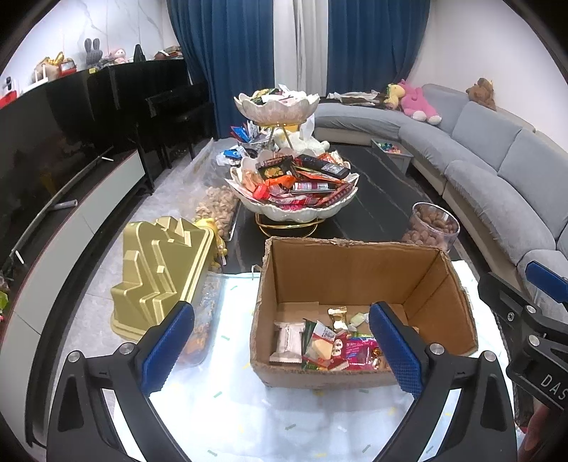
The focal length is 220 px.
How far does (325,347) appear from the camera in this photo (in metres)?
0.272

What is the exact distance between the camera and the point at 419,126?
137.3 cm

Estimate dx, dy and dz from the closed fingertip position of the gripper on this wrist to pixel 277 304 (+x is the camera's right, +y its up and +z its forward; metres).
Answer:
(-0.007, -0.068, 0.217)

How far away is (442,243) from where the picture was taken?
0.287 metres

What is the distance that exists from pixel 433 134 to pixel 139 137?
7.257ft

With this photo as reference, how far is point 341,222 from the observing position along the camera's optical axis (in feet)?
1.698

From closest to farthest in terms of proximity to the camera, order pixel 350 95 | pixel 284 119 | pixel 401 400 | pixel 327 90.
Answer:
1. pixel 401 400
2. pixel 284 119
3. pixel 350 95
4. pixel 327 90

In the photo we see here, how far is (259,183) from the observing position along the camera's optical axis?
0.439 meters

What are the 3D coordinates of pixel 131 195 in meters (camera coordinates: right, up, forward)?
(-1.042, 0.320, 1.238)

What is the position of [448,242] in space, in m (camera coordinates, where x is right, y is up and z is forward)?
(0.274, -0.001, 0.283)

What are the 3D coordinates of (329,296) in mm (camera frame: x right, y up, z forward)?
(76, -86, 330)

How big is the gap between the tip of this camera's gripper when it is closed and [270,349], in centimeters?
16.7

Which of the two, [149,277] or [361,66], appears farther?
[361,66]

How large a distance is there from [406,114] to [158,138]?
2.340 m

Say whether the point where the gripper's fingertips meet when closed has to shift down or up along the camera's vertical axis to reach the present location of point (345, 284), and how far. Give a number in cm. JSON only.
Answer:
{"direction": "down", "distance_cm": 2.7}

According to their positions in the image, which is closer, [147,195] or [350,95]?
[147,195]

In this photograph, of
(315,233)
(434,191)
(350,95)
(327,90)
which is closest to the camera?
(315,233)

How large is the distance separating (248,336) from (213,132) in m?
2.563

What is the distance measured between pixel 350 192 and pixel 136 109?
1.519m

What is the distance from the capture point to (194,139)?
1.927 m

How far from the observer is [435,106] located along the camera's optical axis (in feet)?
4.975

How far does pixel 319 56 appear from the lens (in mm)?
1730

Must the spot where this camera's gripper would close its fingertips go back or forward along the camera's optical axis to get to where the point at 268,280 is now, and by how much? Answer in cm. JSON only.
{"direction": "forward", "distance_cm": 11.2}

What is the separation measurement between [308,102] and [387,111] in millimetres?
1773

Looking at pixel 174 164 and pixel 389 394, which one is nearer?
pixel 389 394

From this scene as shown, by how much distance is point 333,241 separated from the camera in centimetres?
24.9

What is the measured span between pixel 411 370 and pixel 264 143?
2.654 feet
